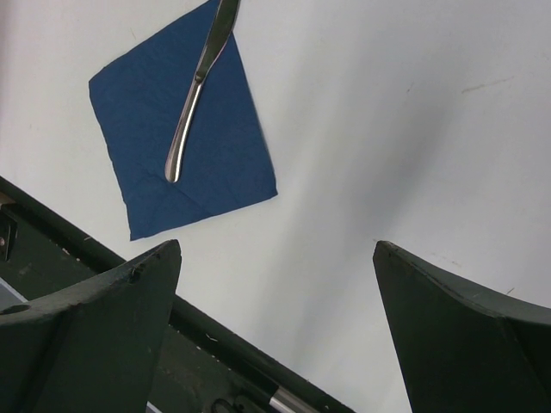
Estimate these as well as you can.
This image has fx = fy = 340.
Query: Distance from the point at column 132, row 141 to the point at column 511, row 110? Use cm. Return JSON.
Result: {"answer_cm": 36.4}
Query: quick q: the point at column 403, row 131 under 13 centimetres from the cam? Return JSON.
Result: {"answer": false}
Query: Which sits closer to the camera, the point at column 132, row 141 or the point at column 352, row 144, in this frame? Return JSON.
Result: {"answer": "point at column 352, row 144"}
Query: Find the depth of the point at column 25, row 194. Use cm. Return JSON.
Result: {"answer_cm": 48.8}
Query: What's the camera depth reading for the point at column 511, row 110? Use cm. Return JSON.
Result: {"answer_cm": 24.0}
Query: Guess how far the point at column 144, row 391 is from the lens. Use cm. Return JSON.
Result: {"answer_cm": 11.1}
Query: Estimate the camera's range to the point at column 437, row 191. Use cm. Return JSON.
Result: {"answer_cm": 26.7}
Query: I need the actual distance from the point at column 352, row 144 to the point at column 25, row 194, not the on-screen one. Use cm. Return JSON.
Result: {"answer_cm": 48.0}
